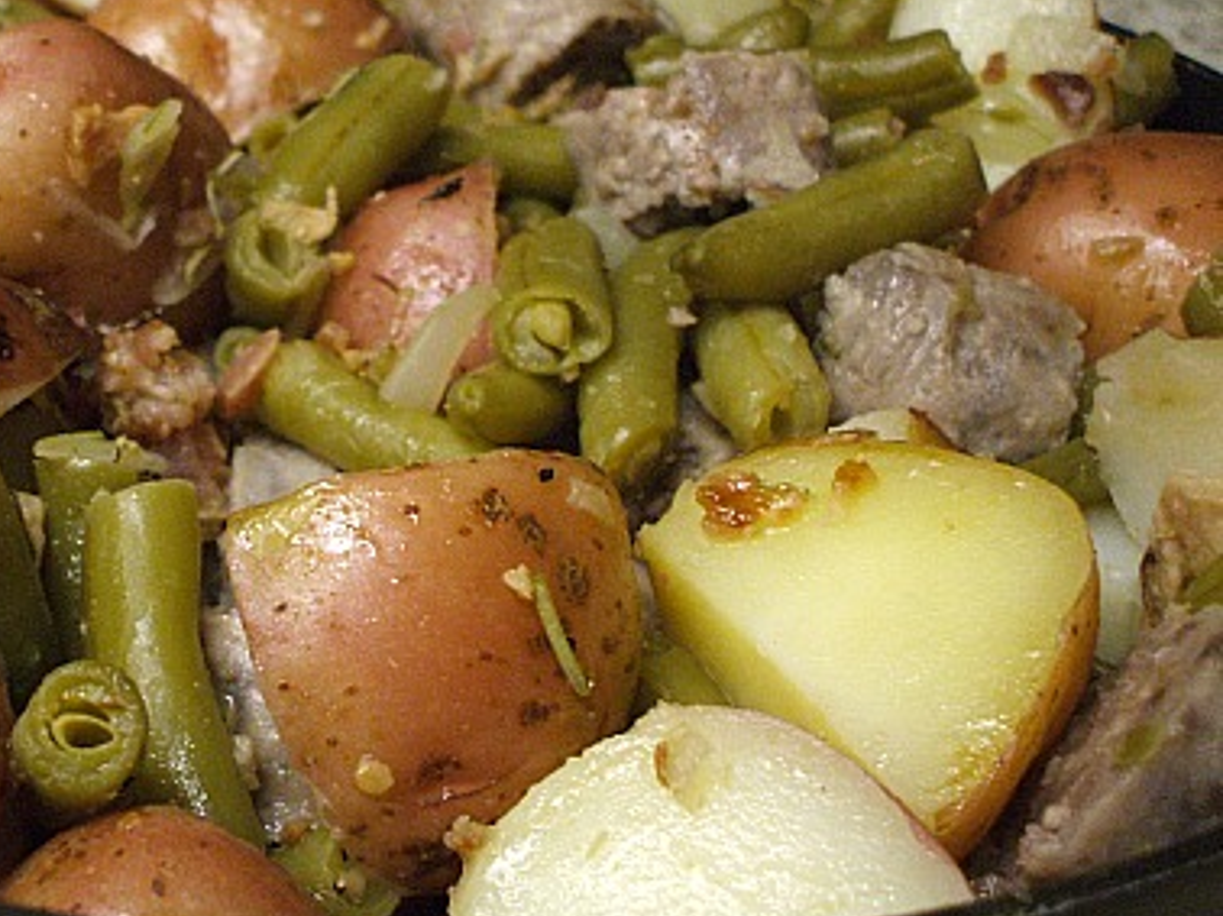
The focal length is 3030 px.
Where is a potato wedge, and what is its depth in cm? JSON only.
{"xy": [697, 839], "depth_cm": 28.4}
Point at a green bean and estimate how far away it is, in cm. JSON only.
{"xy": [163, 645], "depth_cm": 30.9}
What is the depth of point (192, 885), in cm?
28.3
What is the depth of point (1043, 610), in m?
0.31
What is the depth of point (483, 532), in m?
0.31
